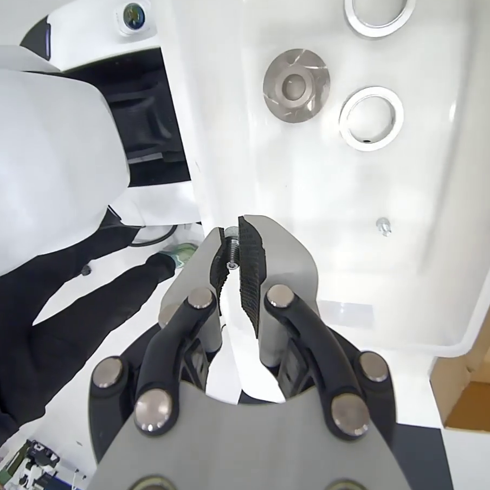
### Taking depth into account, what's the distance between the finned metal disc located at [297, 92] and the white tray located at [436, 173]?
5.6 inches

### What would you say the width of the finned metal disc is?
2.2 inches

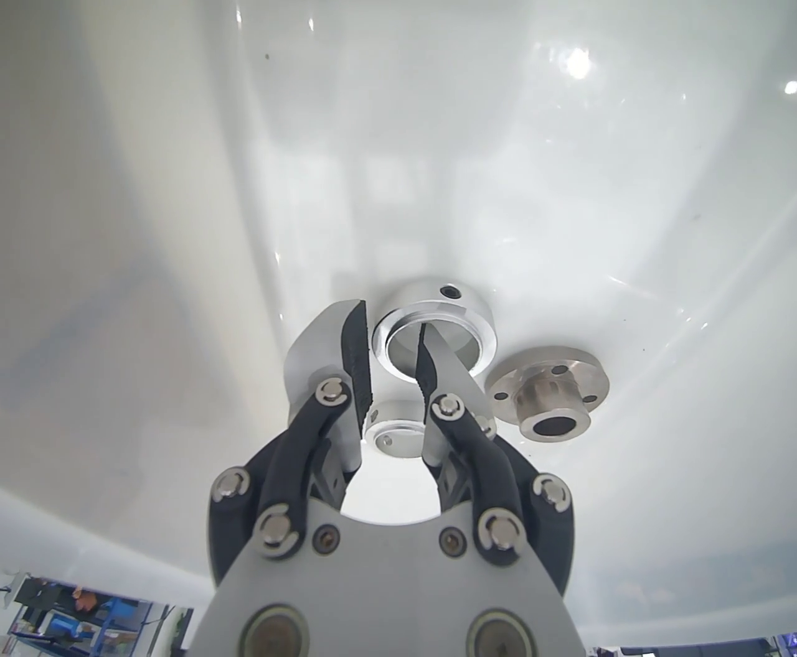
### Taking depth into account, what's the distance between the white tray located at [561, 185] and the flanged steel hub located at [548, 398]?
3.3 inches

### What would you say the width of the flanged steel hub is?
1.7 inches

